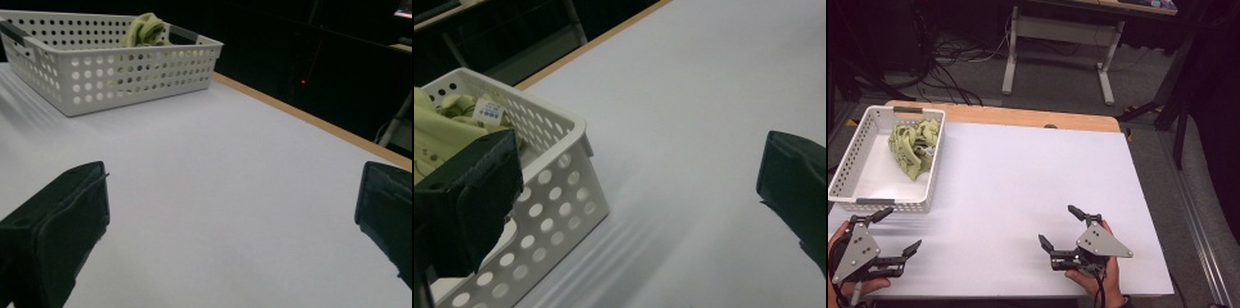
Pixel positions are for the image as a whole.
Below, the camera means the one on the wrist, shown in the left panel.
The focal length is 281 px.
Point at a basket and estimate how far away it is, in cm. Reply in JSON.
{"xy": [110, 71], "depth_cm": 35.4}
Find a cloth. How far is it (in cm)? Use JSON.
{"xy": [144, 30], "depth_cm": 41.6}
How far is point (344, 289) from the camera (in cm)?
20.8
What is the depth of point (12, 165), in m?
0.255
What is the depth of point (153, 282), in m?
0.185
